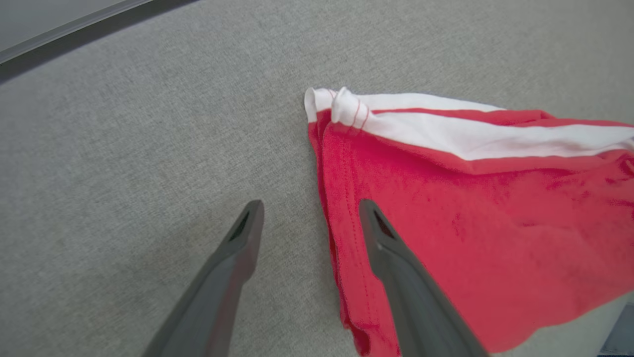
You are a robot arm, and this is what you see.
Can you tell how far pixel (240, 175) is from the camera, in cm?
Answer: Approx. 14 cm
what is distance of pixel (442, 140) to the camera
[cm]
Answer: Approx. 17 cm
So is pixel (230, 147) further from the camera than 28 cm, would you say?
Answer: No
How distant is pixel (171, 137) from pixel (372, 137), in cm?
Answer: Approx. 12 cm
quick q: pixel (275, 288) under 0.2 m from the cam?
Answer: Yes
